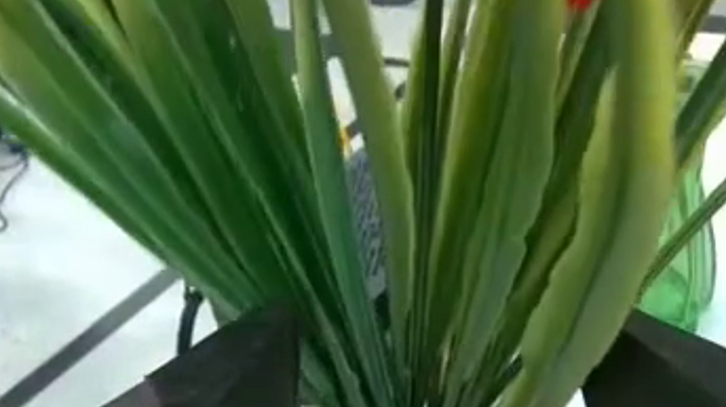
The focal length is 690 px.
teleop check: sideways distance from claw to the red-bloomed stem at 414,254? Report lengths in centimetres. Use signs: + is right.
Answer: -0.5
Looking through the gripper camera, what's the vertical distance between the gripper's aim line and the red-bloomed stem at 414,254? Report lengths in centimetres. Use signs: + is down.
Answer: -2.1
